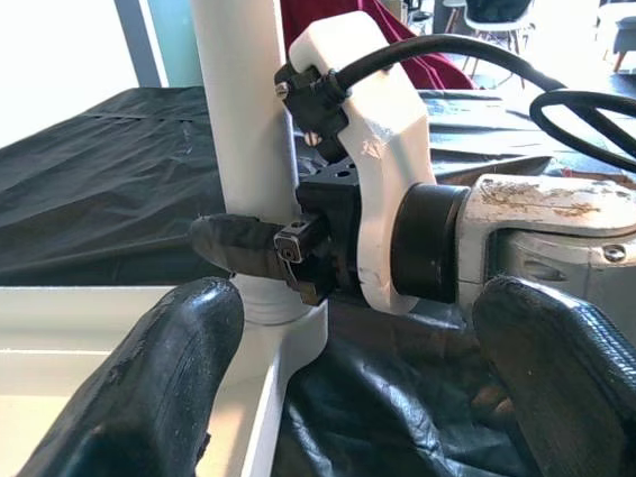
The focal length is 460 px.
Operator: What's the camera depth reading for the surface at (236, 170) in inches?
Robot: 8.2 inches
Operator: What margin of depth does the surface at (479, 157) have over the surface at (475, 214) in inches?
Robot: 12.2 inches
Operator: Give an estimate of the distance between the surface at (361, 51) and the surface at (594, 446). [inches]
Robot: 5.8 inches
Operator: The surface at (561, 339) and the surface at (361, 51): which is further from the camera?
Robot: the surface at (361, 51)
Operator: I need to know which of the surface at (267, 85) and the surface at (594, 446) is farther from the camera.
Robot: the surface at (267, 85)
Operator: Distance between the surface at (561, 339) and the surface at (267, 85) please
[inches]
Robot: 6.0 inches
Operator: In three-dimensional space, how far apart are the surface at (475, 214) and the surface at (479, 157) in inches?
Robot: 13.3 inches
